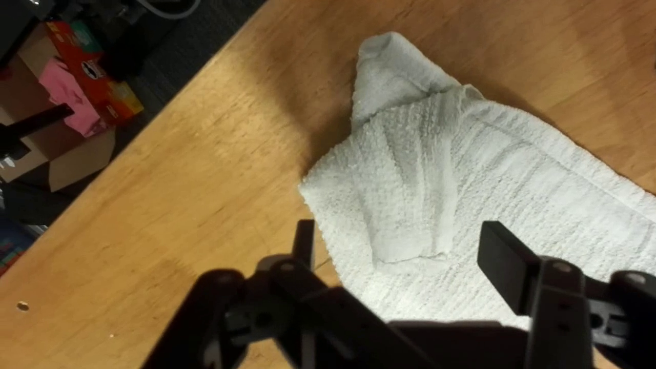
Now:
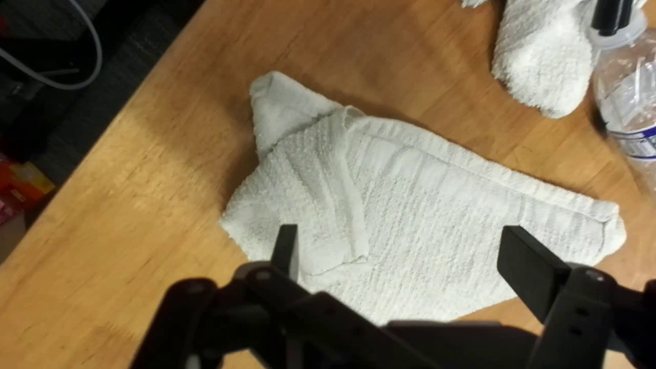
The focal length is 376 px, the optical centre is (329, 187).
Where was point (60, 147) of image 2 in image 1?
[152, 72]
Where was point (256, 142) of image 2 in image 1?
[353, 108]
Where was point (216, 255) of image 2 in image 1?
[287, 217]
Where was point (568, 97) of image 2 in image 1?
out of view
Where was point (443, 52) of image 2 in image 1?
[600, 34]
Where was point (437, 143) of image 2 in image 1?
[562, 144]
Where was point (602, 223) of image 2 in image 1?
out of view
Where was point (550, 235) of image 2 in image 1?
out of view
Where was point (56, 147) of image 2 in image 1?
[149, 72]
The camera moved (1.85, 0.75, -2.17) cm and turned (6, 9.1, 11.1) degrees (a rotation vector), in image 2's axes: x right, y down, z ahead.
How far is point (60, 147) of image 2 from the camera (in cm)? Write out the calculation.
Match in image 1: (152, 72)
Lens distortion: small
Corrected for the turn = (152, 72) rotated by (-6, -9.1, -11.1) degrees = (61, 149)
Disparity in y = 149 - 147 = 2 px, too small to triangulate
Depth ≈ 99.2 cm
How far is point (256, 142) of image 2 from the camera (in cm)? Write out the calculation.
Match in image 1: (353, 108)
Lens distortion: small
Corrected for the turn = (353, 108) rotated by (-6, -9.1, -11.1) degrees = (282, 151)
Disparity in x = 282 - 256 = 26 px
Pixels from centre = 282 - 329 = -47 px
Depth = (focal length · move right - pixels from centre · move ahead) / disparity = (376 · 1.85 - (-47) · (-2.17)) / 26 = (695.6 - 101.99) / 26 = 593.61 / 26 = 22.8 cm
